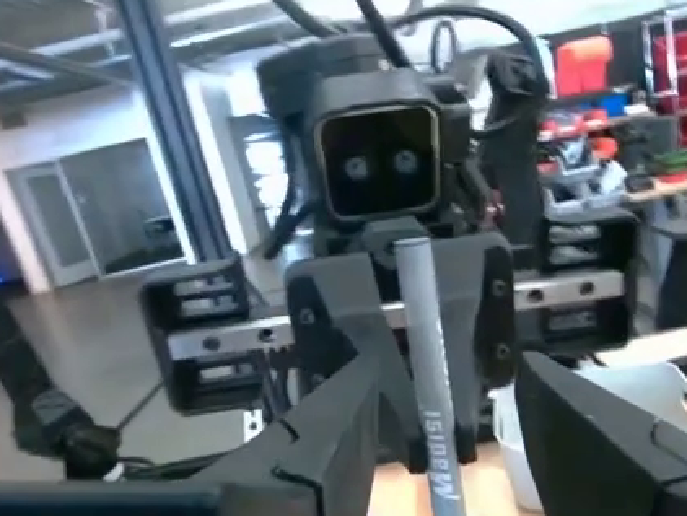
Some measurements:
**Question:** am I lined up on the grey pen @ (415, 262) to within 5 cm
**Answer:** Yes.

